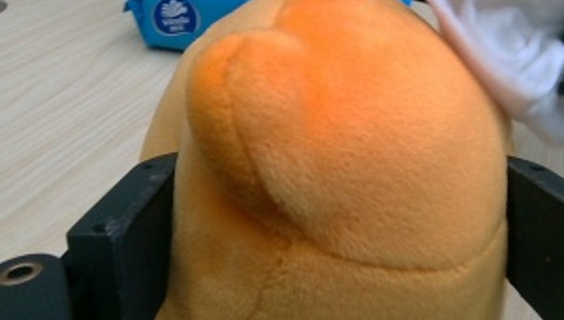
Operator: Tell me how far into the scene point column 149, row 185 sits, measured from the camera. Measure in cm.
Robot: About 7.6 cm.
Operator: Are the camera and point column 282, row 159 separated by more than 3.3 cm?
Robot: Yes.
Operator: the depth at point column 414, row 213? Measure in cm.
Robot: About 6.3 cm.
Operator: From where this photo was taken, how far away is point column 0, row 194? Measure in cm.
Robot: About 21.1 cm.
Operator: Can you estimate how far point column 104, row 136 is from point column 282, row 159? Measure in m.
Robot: About 0.213 m.
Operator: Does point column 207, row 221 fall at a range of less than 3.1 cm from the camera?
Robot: No.
